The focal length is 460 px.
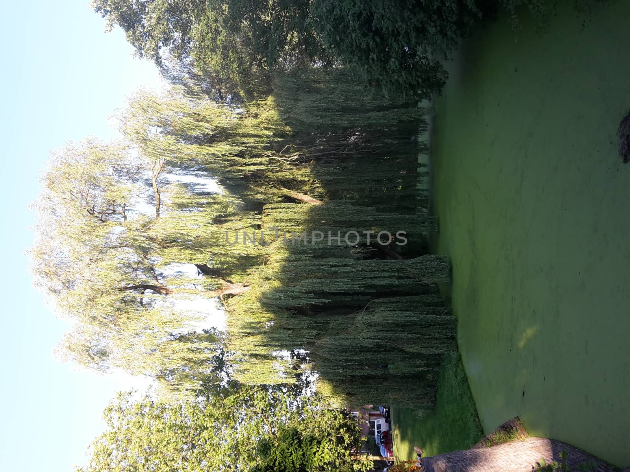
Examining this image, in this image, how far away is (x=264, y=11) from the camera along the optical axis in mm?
12688

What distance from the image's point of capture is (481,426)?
9719mm

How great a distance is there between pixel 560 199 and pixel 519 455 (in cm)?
357

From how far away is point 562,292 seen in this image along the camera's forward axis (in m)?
6.38

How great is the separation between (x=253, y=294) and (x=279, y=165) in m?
3.65

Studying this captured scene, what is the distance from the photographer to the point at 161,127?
11.3 metres

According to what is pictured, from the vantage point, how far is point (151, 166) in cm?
1185

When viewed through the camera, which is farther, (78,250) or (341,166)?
(341,166)

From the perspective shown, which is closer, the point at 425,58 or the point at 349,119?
the point at 425,58

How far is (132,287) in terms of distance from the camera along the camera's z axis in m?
11.6

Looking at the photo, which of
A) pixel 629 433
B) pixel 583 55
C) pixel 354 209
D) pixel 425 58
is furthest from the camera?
pixel 354 209

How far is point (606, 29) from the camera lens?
564 centimetres

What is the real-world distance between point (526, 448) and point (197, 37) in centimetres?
1232

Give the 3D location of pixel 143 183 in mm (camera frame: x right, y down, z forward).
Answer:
(-4404, -1363, 11875)

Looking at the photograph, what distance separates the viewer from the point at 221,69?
1286cm

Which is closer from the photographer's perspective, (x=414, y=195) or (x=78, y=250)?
(x=78, y=250)

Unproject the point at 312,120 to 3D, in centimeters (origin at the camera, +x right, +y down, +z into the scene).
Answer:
(-7, -301, 1204)

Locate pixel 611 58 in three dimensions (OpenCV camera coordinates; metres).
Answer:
(3.55, -2.13, 5.52)

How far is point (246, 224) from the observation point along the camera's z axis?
12.0 metres

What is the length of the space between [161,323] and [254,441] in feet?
20.3

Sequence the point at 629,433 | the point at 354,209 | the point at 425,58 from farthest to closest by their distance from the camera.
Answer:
the point at 354,209 > the point at 425,58 > the point at 629,433

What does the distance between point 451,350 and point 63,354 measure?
30.9ft

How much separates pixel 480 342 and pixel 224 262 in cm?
664
